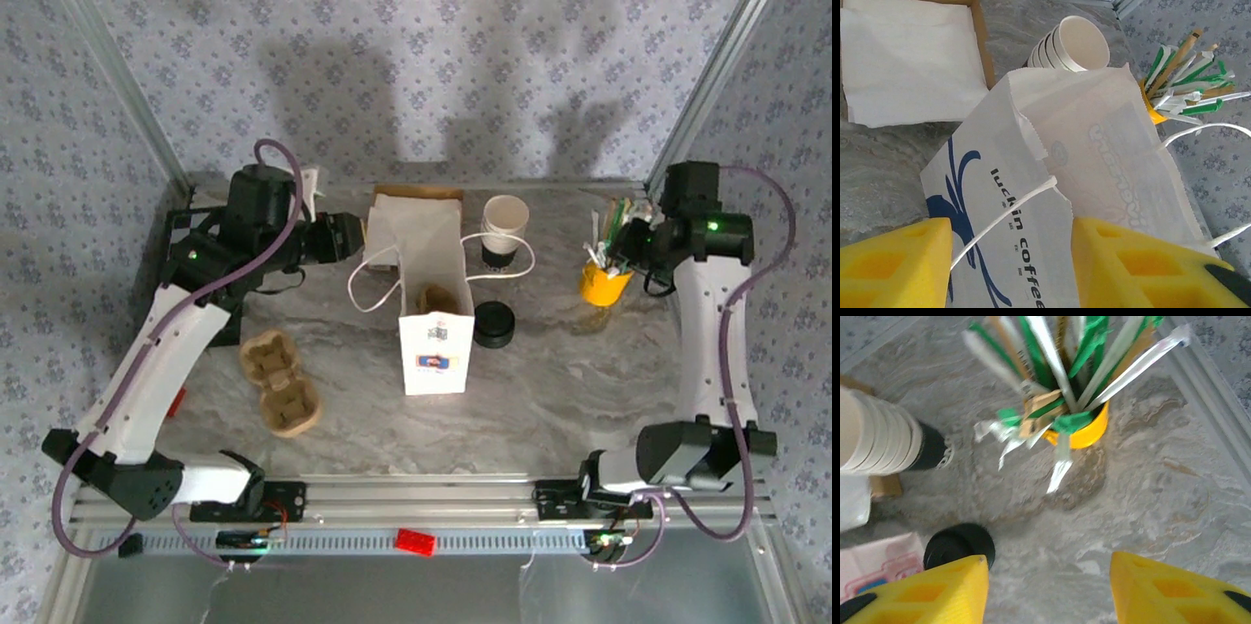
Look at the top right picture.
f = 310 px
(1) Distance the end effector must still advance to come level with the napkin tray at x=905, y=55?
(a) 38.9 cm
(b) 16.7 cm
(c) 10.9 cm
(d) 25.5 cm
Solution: a
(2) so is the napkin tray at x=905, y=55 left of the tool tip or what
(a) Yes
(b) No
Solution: a
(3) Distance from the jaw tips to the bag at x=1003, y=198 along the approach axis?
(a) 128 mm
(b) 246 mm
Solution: a
